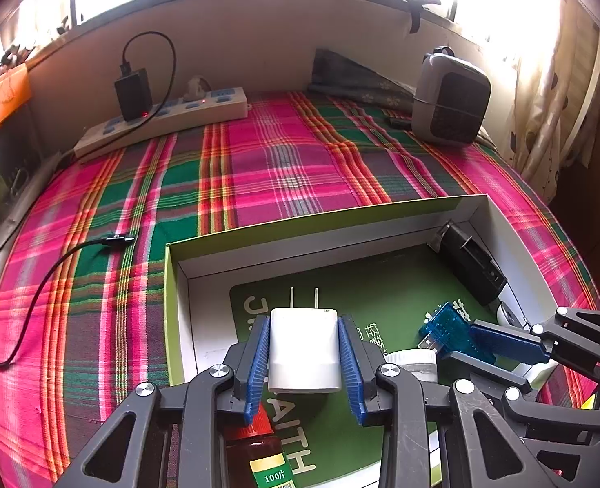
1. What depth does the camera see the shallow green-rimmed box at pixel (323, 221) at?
Approx. 0.141 m
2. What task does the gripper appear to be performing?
The gripper appears to be picking up a white charger from a box or placing it into one.
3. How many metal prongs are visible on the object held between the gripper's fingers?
Two prongs.
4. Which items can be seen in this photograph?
The photograph shows a gripper with blue finger pads, a white charger, an open box containing various small items, a plaid cloth, a power strip with a black adapter plugged in, black cables, a grey and black device, and a curtain.
